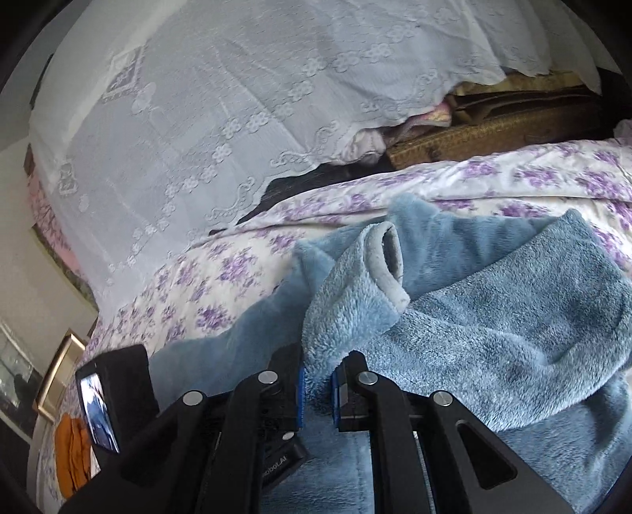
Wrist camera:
- Locate the fleece sleeve with one point.
= (356,293)
- Can you tell how far the point at (215,171) is from the camera, in centimeters? Digits only.
= 49.4
- Camera-to-point at (431,232) range, in centimeters? Digits only.
= 18.9
